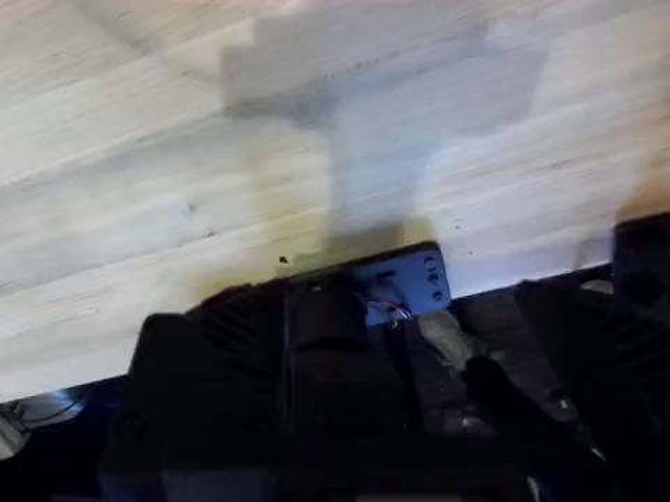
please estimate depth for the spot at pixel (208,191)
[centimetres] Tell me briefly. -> The camera sees the spot at pixel (208,191) at a depth of 35.7 cm.
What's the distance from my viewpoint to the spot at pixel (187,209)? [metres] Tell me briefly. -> The range from the camera to the spot at pixel (187,209) is 0.366 m.
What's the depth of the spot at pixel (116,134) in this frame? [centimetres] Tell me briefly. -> The range from the camera to the spot at pixel (116,134) is 32.4 cm.
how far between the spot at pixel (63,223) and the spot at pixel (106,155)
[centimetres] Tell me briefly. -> From the spot at pixel (63,223) to the spot at pixel (106,155) it is 7.4 cm.
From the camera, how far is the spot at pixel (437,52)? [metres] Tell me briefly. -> The spot at pixel (437,52) has a depth from the camera of 0.308 m.
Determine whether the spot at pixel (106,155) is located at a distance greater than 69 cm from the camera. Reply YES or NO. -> NO
